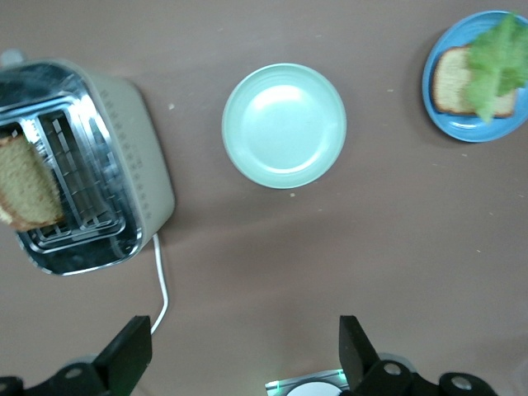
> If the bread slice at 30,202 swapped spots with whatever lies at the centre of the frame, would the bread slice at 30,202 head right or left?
right
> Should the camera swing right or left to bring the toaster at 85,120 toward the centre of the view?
left
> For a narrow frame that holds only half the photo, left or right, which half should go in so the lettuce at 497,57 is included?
right
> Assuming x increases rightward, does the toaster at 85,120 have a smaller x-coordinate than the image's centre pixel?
yes
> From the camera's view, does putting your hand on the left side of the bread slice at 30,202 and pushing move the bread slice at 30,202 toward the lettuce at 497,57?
yes
